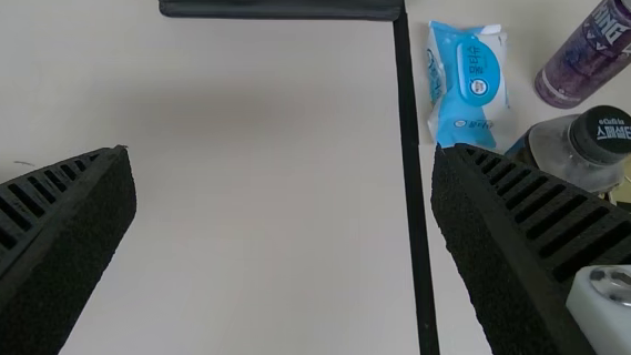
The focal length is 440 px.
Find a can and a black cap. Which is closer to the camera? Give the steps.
Can: pixel (630, 18), depth ≈ 35.6 cm
Black cap: pixel (606, 134), depth ≈ 29.4 cm
Comparison: 29.4 < 35.6
Answer: black cap
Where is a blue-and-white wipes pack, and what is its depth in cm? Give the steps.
Position in the image: (467, 58)
Edge pixels: (431, 87), (506, 85)
Apparent size = √((506 - 431)² + (87 - 85)²) = 75 px
Real size ≈ 7.7 cm
Depth = focal length × real size / apparent size = 440 × 7.7 / 75 = 45.2 cm
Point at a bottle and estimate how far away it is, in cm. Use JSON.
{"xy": [581, 149], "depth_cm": 30.4}
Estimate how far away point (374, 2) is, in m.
0.523
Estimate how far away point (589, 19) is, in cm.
40.4
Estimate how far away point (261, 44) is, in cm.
52.6
